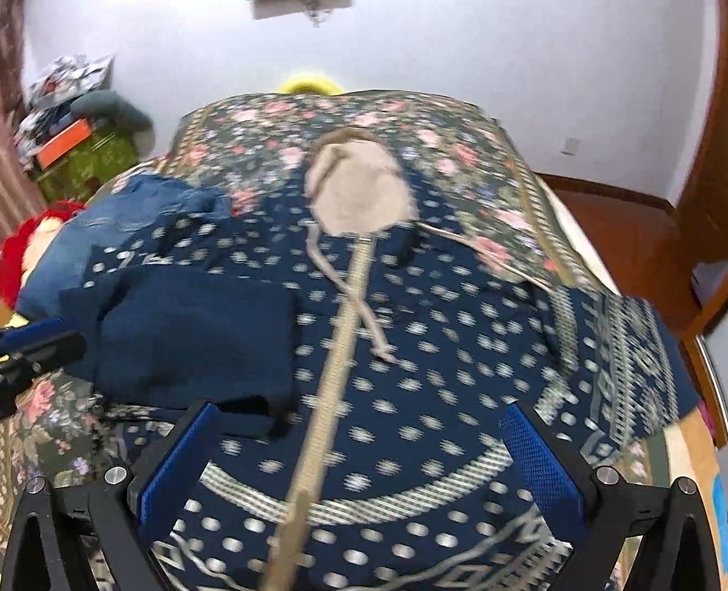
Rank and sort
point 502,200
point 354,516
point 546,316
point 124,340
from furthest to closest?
point 502,200 > point 546,316 > point 124,340 > point 354,516

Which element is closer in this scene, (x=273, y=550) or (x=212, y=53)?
(x=273, y=550)

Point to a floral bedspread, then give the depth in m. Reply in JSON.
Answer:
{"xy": [450, 133], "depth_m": 0.548}

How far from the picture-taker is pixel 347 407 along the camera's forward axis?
0.727 ft

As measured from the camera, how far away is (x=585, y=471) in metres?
0.061

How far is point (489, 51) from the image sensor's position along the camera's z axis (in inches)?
41.32

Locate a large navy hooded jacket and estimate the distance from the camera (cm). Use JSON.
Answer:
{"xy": [422, 364], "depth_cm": 24.9}

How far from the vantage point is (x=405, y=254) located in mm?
304

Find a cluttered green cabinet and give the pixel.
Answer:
(81, 153)

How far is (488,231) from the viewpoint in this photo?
1.245 ft

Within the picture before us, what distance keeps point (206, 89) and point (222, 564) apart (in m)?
1.705

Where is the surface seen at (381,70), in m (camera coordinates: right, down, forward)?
(0.079, -0.957, 1.175)

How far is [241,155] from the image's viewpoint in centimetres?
55.9

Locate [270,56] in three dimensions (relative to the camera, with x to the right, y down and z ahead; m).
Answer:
(-0.396, -1.042, 1.125)

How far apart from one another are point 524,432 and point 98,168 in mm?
1811

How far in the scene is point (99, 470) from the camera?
0.175 metres

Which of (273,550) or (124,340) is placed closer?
(273,550)

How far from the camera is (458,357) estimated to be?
0.845ft

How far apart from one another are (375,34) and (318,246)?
4.128 feet

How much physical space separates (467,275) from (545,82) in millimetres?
1435
